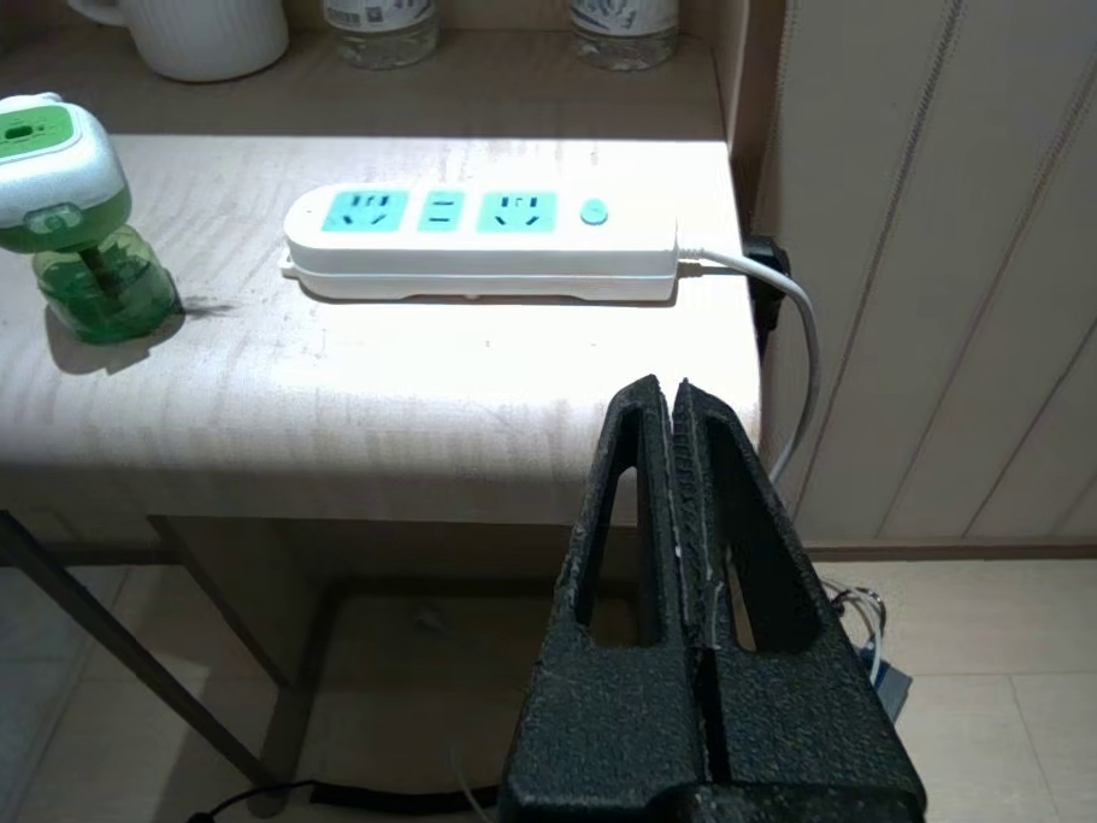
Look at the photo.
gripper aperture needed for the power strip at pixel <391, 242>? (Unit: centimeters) 4.7 centimeters.
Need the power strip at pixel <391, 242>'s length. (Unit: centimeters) 15.8 centimeters.
